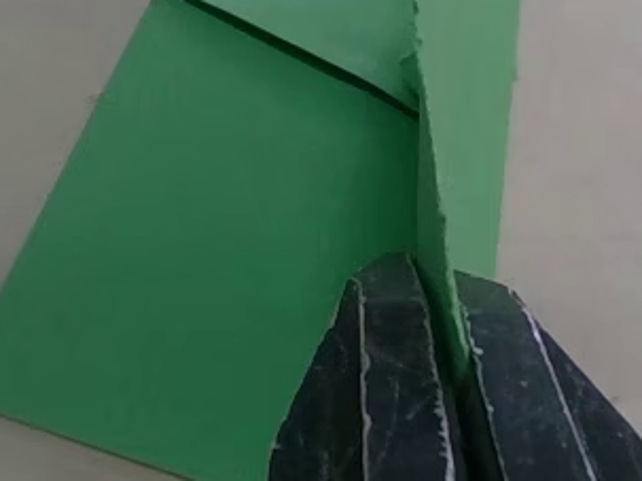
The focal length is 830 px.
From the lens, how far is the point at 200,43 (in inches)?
6.23

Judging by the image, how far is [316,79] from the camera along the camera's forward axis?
0.16 meters

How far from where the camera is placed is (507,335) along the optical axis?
0.241 feet

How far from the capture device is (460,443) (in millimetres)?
65

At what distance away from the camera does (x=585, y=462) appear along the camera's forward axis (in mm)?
62

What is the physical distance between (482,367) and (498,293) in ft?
0.04

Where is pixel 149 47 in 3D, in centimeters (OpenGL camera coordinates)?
(-3.2, 3.6, -15.4)

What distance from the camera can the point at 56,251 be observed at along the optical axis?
130 millimetres

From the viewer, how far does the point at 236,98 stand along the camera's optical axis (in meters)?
0.15

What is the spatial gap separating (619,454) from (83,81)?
11.5cm

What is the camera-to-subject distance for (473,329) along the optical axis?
0.07 meters

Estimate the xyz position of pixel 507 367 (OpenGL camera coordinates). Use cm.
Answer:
(1.6, -1.1, -7.0)

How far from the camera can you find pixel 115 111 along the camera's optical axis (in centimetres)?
14.6

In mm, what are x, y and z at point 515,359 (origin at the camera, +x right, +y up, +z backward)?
(17, -10, -71)
